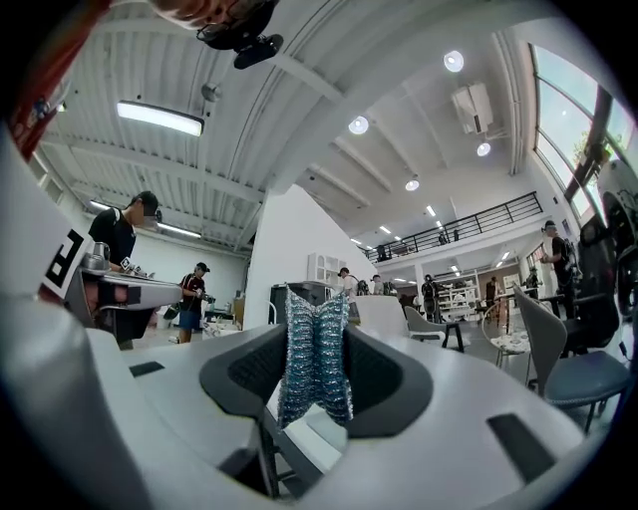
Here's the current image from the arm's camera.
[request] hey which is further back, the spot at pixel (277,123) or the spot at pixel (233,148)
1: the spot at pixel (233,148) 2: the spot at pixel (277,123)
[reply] 1
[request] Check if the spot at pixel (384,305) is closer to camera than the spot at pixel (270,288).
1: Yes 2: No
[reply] 1
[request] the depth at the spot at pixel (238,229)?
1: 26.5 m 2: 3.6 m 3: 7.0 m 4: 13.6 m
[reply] 2
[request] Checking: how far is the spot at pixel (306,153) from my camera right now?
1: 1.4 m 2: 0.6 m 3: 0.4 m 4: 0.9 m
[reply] 1
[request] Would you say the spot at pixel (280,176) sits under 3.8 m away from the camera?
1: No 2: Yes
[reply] 2
